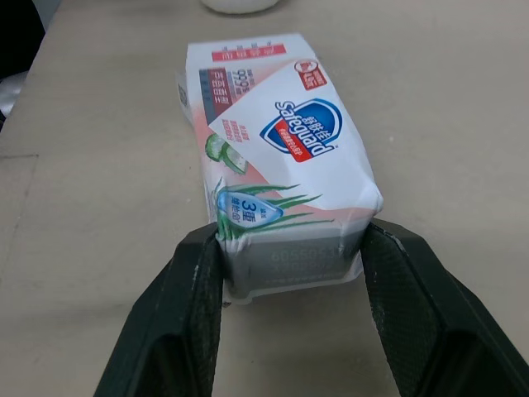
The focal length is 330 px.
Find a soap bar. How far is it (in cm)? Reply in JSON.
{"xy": [293, 194], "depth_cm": 9.3}
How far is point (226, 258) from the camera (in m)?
0.089
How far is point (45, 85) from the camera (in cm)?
18.9
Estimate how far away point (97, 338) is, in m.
0.113
